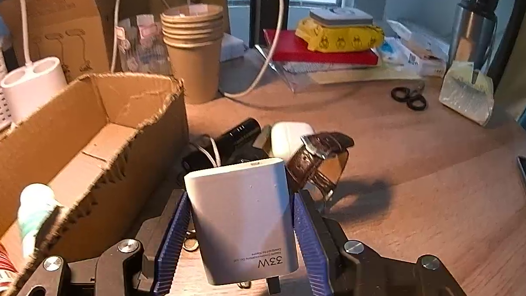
Could a parallel gripper set to 10cm close around the white charger?
Answer:
yes
What's the length of the vector from the plain brown cardboard box @ [79, 118] to the table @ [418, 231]? Reply in plain English.
Answer:
The Euclidean distance from the plain brown cardboard box to the table measures 34.2cm.
Which is farther away in this picture, the plain brown cardboard box or the table? Reply in plain English.
Answer:
Of the plain brown cardboard box and the table, the one with the larger depth is the plain brown cardboard box.
